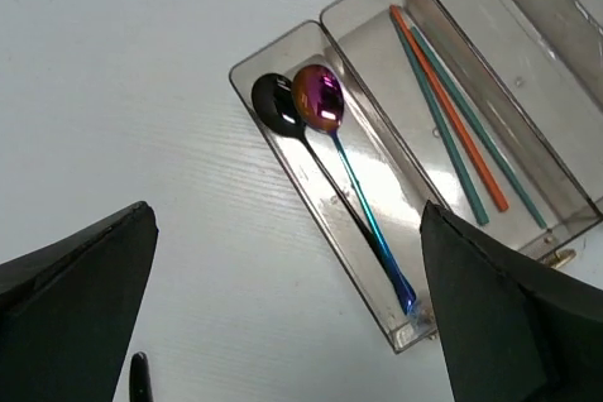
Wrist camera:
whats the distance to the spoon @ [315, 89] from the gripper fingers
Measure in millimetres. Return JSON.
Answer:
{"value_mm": 247}
